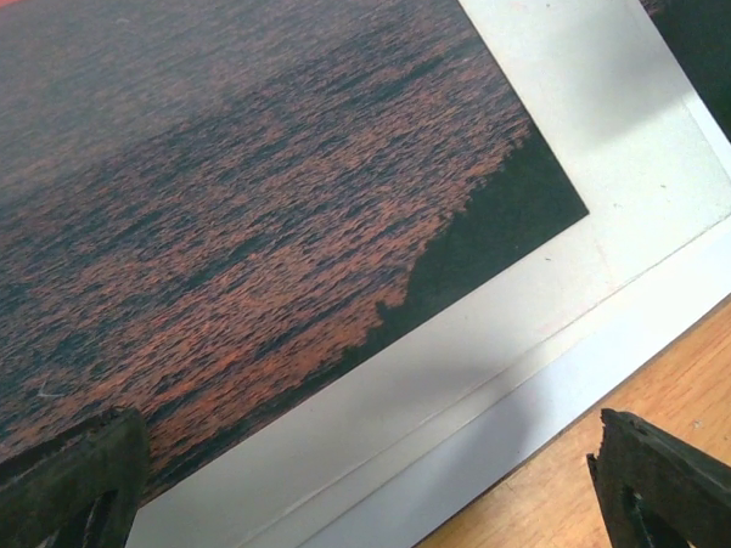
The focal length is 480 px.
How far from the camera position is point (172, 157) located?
0.452ft

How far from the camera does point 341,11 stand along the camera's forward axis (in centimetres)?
15.2

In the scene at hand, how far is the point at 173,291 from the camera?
13.3 centimetres

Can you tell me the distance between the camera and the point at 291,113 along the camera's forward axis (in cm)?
14.5

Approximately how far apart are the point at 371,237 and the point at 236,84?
62mm

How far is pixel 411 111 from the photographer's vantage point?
15.1 centimetres

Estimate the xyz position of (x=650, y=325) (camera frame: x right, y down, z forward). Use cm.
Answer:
(8.5, 1.5, 14.0)

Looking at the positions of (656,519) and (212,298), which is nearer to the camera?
(656,519)

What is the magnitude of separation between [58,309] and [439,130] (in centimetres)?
12.2

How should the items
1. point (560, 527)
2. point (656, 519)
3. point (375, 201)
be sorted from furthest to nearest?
point (375, 201) > point (560, 527) > point (656, 519)

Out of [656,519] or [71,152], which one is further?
[71,152]

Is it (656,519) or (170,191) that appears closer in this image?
(656,519)

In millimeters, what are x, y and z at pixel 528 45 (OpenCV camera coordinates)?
(55, -78, 159)

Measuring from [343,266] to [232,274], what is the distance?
1.25 inches

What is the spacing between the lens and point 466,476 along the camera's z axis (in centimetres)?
12.9

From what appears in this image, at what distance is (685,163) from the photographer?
15.5cm

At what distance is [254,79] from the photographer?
14.5 centimetres

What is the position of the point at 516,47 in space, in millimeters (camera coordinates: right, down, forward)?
(51, -77, 159)

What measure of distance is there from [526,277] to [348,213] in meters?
0.058

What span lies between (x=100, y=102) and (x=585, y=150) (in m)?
0.152

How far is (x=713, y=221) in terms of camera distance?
5.87 inches

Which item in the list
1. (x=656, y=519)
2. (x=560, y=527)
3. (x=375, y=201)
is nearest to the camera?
(x=656, y=519)

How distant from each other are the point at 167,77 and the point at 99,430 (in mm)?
105
